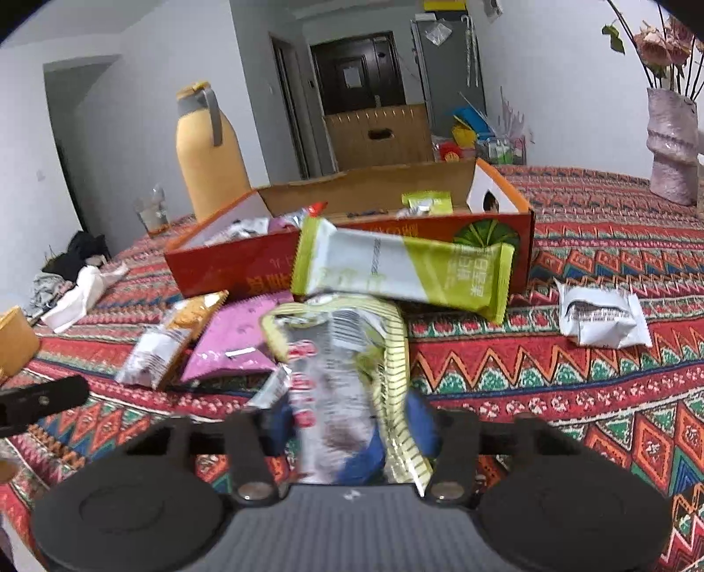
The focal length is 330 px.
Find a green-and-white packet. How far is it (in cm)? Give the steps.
Location: (396, 269)
Edges: (296, 254), (509, 284)
Size in pixels = √((509 - 296)² + (284 - 254)²) = 215 px
Physical size ≈ 15.2 cm
Distance from the camera = focal length · physical size / size in pixels = 330 · 15.2 / 215 = 23.3 cm
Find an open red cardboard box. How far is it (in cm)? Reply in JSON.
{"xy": [229, 269], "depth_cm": 26.9}
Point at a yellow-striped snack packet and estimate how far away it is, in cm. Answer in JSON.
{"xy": [335, 352], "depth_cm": 14.1}
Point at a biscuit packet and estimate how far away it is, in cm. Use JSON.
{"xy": [154, 352], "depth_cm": 21.2}
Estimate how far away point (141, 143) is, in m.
2.46
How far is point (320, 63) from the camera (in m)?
3.61
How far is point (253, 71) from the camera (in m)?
2.21
